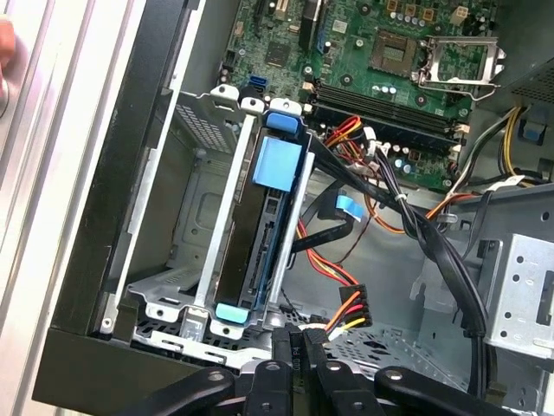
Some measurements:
Compute the depth of point x=318, y=154 in camera coordinates.
=> 26.3 centimeters.
Is point x=254, y=184 farther from the camera than point x=438, y=355, or is it the other way around?
=> Point x=438, y=355.
what's the gap in depth from point x=75, y=298 to point x=77, y=118
=> 18.6 centimeters.
Looking at this photo, what's the depth of point x=447, y=166?
=> 33.0 centimeters.
